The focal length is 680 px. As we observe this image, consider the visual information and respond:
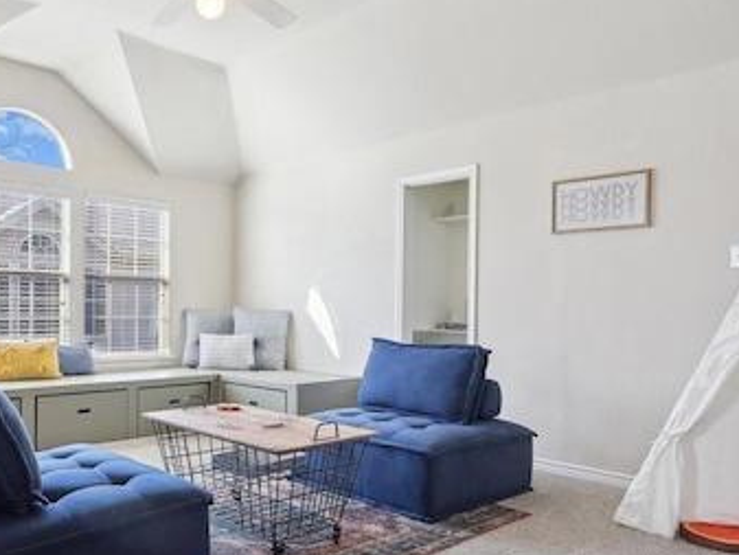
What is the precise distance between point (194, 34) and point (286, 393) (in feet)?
9.31

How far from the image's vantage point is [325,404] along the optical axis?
5.69 meters

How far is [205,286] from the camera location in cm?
675

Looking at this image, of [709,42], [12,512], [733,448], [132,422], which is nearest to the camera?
[12,512]

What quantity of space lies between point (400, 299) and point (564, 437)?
1637 millimetres

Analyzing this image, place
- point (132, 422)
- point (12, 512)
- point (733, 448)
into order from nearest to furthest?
point (12, 512), point (733, 448), point (132, 422)

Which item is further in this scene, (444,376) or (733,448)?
(444,376)

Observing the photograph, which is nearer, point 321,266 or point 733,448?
point 733,448

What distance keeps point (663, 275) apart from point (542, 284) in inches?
29.0

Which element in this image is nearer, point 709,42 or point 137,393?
point 709,42

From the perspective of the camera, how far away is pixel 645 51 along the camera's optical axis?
4.33 m

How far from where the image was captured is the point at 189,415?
3.46 meters

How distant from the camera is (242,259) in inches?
273

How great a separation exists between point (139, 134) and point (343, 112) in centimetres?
184

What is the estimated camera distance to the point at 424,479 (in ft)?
11.5

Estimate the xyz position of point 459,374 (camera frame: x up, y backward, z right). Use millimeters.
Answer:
(-576, -4169, 505)

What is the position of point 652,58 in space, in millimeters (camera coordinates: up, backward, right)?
(1246, -4350, 1575)

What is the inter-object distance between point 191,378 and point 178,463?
1.81 meters

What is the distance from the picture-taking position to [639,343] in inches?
175

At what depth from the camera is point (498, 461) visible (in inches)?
156

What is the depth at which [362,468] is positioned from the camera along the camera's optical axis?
150 inches

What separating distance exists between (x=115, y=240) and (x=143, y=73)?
159 centimetres

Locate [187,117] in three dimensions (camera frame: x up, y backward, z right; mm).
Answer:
(1404, -5912, -1611)
